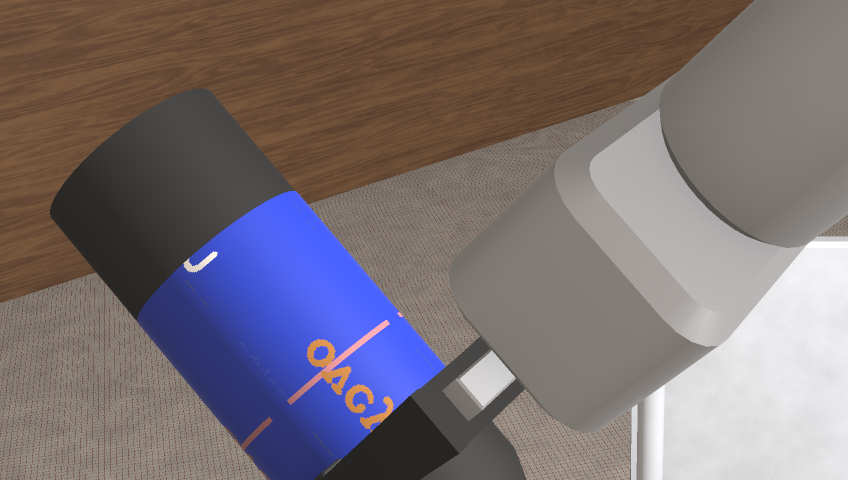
Q: I need to know if the spot at pixel [266, 268] is closer than 0.15 meters to the camera.
[a] Yes
[b] No
A: b
Q: Compared with the spot at pixel [125, 320], is the spot at pixel [485, 113] closer to the camera?
[a] Yes
[b] No
A: b
Q: Would the spot at pixel [624, 467] be farther from the viewpoint than the spot at pixel [364, 465]?
[a] No
[b] Yes
A: b
Q: Measure the straight-line distance from the spot at pixel [364, 465] to the spot at pixel [624, 467].
[a] 2.2 meters
[b] 0.3 meters
[c] 1.2 meters
[d] 0.6 meters
A: a
Q: Looking at this photo, what's the depth of the spot at pixel [406, 37]?
[a] 3.8 meters
[b] 2.1 meters
[c] 1.2 meters
A: a
Q: What's the range from the camera to the spot at pixel [369, 251]?
[a] 15.3 meters
[b] 7.2 meters
[c] 1.6 meters
[d] 3.4 meters
A: d
